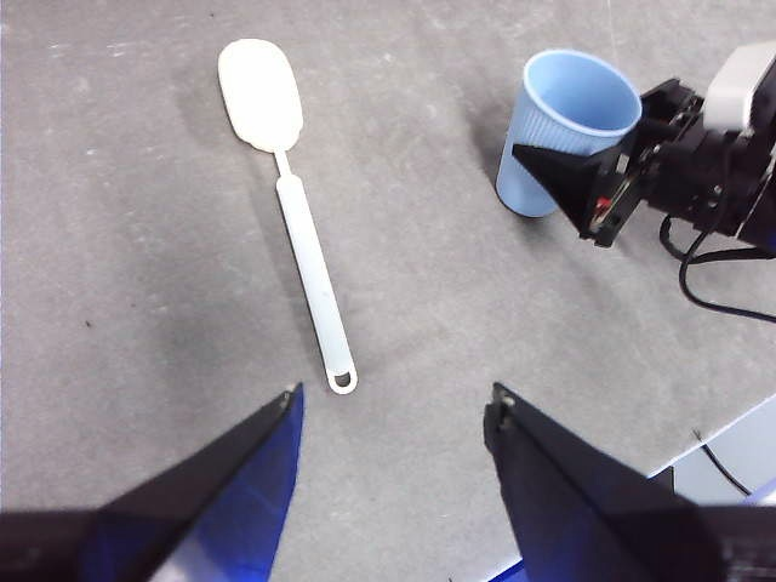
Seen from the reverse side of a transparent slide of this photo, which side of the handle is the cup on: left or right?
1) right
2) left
2
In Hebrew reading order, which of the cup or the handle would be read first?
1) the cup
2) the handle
1
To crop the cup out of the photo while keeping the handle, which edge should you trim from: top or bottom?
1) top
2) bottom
1
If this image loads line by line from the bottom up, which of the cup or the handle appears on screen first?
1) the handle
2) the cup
1
